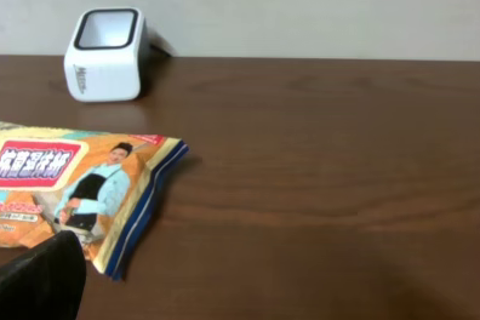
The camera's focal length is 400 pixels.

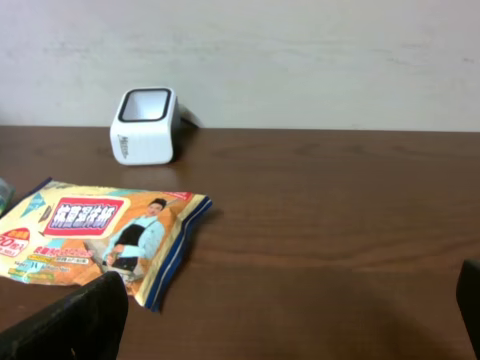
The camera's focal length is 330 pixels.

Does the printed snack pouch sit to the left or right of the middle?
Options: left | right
left
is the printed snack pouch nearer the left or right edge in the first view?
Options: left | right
left
